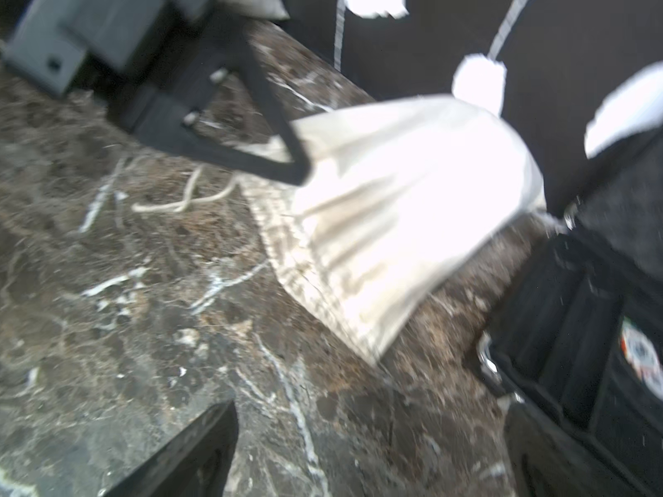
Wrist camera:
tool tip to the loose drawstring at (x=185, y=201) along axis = 19.0 cm
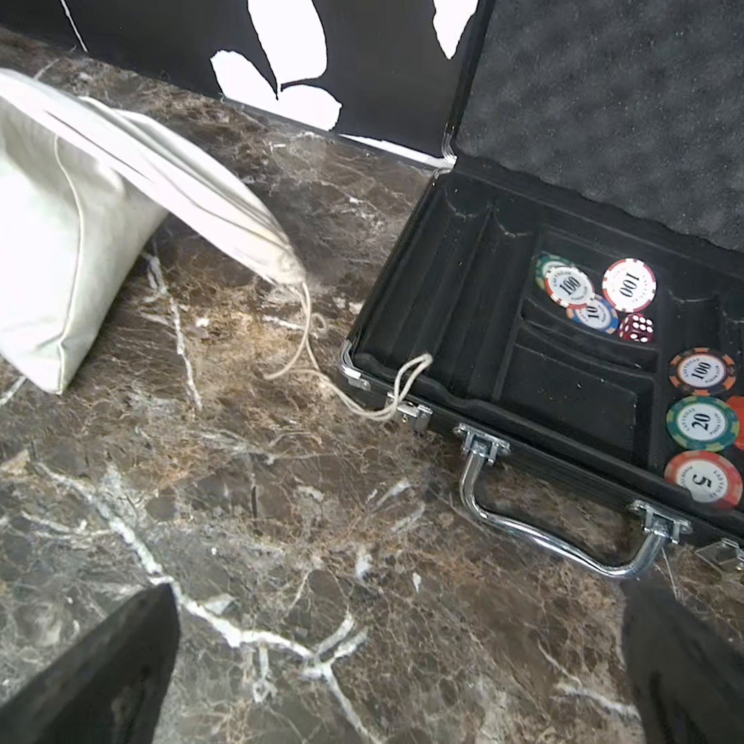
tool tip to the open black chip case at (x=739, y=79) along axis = 27.9 cm
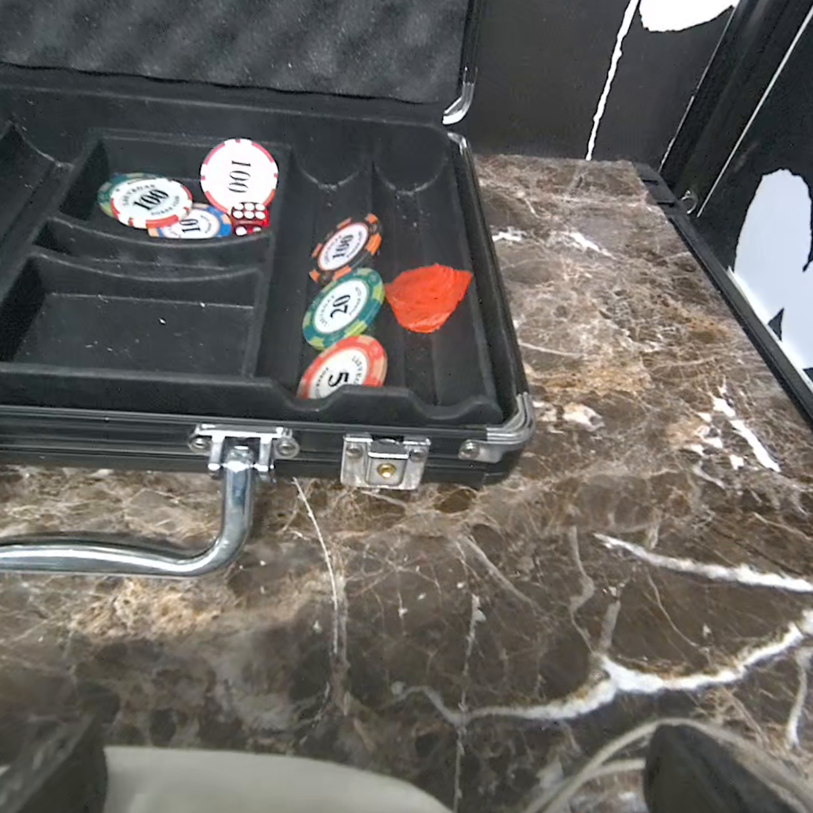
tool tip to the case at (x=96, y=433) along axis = 9.8 cm
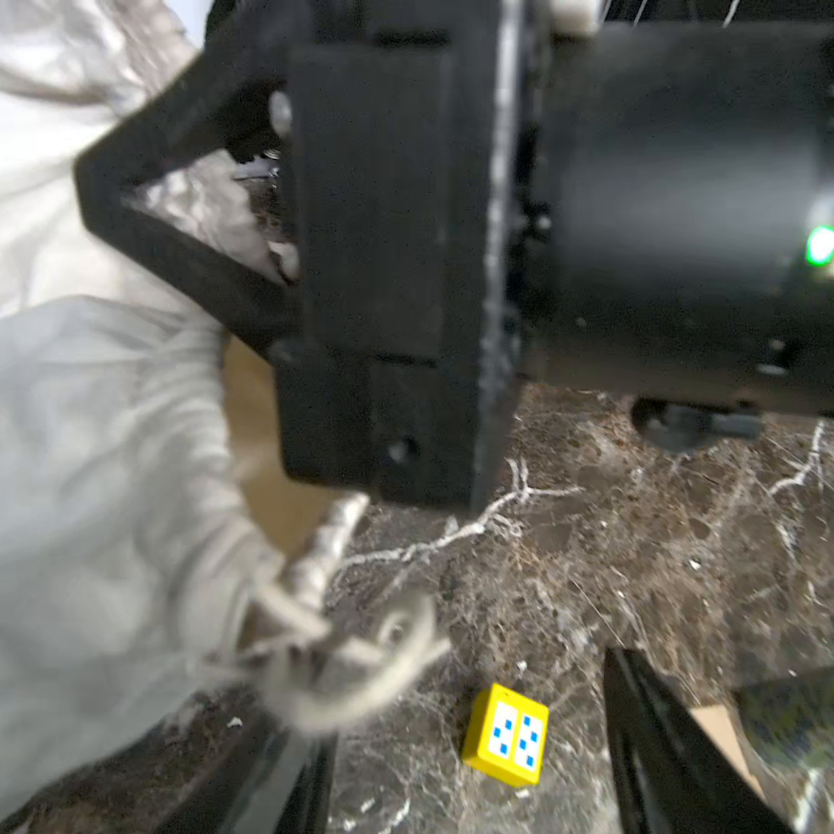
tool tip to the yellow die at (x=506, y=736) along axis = 6.3 cm
